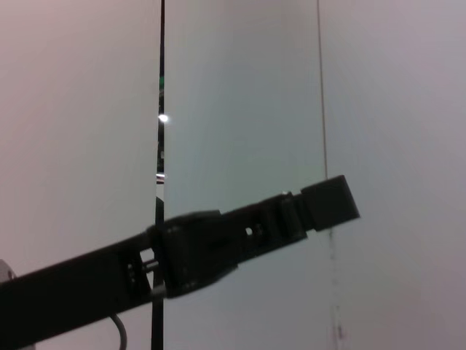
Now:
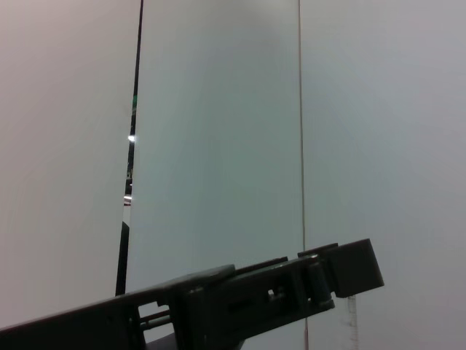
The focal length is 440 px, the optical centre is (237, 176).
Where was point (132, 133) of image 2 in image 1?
[161, 112]
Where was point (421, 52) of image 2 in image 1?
[439, 13]
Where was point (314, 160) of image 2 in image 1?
[335, 128]
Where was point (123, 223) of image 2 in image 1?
[157, 198]
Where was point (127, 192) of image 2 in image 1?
[159, 170]
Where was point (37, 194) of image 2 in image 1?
[76, 175]
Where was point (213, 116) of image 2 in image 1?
[236, 91]
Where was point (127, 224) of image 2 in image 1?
[161, 199]
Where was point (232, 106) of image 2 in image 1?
[254, 80]
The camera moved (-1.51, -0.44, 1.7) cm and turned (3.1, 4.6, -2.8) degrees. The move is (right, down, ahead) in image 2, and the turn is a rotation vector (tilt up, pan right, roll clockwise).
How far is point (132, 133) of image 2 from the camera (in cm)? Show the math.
In image 1: (161, 112)
Lens distortion: small
Without the rotation = (161, 112) rotated by (-3.1, -4.6, 2.8) degrees = (127, 131)
Disparity in x = 127 - 132 = -5 px, too small to triangulate
Estimated depth: about 84.6 cm
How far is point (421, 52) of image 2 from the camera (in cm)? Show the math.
In image 1: (439, 13)
Lens distortion: small
Without the rotation = (439, 13) rotated by (-3.1, -4.6, 2.8) degrees = (401, 53)
Disparity in x = 401 - 421 = -20 px
Pixels from centre = 401 - 237 = 164 px
Depth = (focal length * move right - pixels from centre * move ahead) / disparity = (440 * (-1.51) - 164 * 1.7) / (-20) = (-664.4 - 278.8) / (-20) = -943.2 / (-20) = 47.2 cm
